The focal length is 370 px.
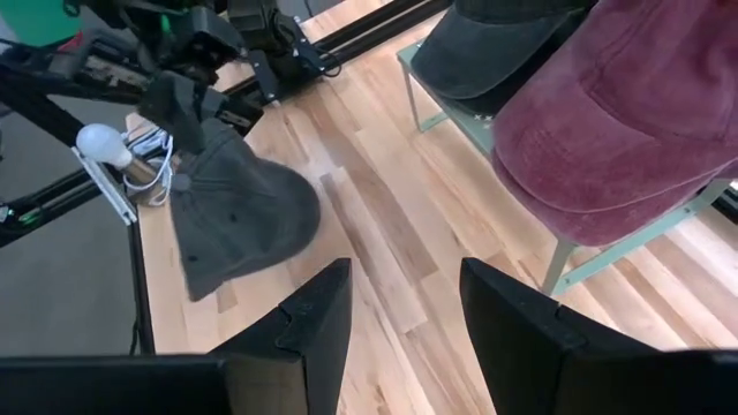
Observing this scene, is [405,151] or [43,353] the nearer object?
[405,151]

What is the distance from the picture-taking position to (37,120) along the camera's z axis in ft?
1.829

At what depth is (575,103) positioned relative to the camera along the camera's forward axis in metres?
0.263

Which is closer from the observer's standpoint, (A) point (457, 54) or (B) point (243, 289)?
(A) point (457, 54)

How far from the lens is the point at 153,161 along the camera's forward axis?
67.4 cm

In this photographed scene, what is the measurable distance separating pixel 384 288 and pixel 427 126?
0.892ft

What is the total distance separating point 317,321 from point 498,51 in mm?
353

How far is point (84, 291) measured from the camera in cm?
173.0

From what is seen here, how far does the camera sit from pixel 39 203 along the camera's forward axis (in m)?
0.717

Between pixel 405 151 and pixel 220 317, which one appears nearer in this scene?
pixel 220 317

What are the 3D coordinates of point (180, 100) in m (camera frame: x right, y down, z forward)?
(-0.188, -0.103, 0.356)

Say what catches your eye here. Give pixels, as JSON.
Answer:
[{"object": "rack", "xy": [624, 247]}]

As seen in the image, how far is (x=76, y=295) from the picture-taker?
1.730m

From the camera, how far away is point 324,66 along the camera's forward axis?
0.704 m

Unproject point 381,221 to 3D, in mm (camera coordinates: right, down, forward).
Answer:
(7, 20, 539)

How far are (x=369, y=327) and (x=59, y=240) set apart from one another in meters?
2.209

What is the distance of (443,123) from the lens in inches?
23.56

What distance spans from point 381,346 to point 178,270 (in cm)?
34.9
